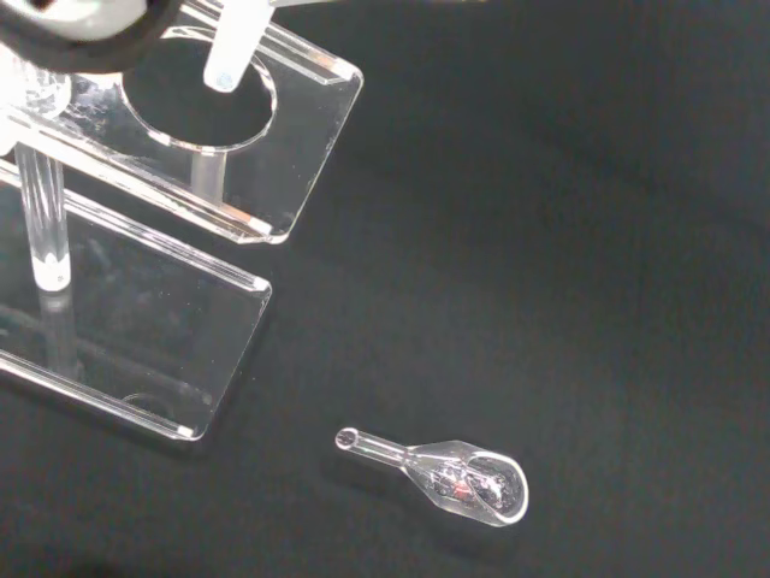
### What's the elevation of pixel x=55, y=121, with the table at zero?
7.1 inches

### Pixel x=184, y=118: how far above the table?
7.2 inches

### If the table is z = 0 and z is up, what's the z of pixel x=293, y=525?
0.0 inches

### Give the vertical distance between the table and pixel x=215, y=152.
7.2 inches

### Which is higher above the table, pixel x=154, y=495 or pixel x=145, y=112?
Pixel x=145, y=112

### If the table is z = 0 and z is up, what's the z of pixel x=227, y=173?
7.2 inches

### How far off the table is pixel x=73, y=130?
7.1 inches

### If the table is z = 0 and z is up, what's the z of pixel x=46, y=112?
7.1 inches

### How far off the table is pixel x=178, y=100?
7.2 inches

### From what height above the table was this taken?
14.5 inches

